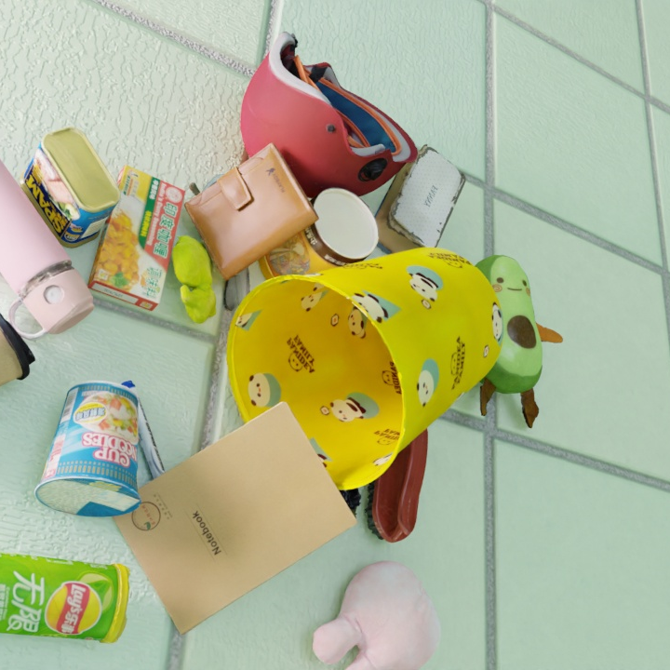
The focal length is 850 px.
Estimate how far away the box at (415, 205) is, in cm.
118.6
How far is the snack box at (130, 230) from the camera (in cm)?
96.0
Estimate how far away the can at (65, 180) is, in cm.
90.6
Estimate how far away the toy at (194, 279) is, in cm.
96.6
